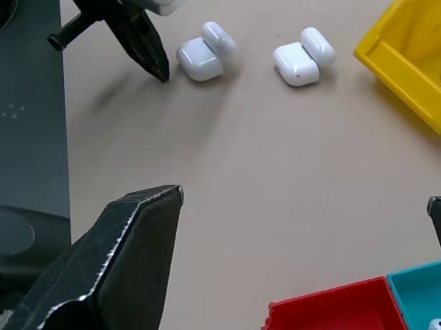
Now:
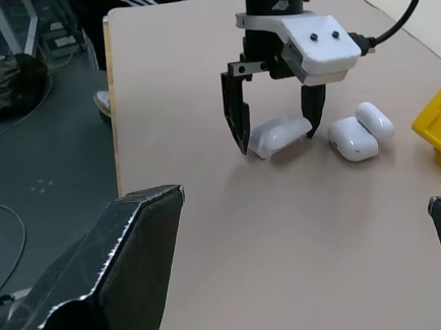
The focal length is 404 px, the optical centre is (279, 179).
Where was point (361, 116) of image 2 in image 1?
[305, 41]
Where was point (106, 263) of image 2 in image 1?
on the gripper
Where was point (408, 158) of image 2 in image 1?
[349, 84]
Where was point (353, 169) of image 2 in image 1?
[294, 93]
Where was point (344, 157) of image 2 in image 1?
[286, 81]
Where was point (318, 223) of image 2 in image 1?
[253, 142]
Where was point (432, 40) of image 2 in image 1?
out of view
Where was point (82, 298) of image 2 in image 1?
on the gripper
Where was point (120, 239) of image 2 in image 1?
on the gripper
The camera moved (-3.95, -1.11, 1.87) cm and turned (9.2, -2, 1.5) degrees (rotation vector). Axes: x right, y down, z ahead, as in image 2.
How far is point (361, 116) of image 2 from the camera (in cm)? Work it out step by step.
In image 1: (305, 41)
Lens distortion: small
Corrected for the turn = (305, 41) rotated by (-9.2, 2, -1.5) degrees = (315, 109)
Disparity in x = 315 - 361 = -46 px
Pixels from centre = 315 - 279 = 36 px
Depth = (focal length · move right - pixels from centre · move ahead) / disparity = (404 · (-3.95) - 36 · 1.87) / (-46) = (-1595.8 - 67.32) / (-46) = -1663.12 / (-46) = 36.2 cm
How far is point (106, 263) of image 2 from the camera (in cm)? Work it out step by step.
In image 1: it moves with the camera, so can't triangulate
Estimated depth ≈ 6.1 cm
